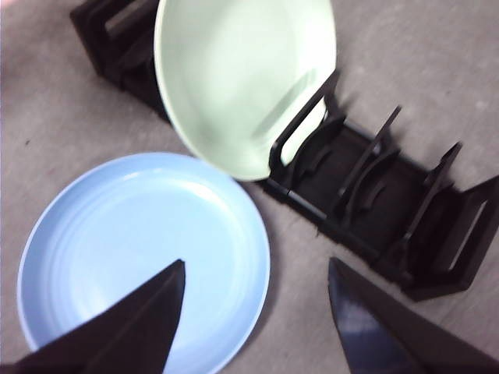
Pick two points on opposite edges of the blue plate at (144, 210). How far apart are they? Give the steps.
Real size ≈ 19.6 cm
Edge pixels: (28, 238), (267, 280)
Size in the image = √((267 − 28)² + (280 − 238)²) = 243 px
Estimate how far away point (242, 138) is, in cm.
32.7
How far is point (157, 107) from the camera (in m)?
0.364
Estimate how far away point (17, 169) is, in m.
0.339
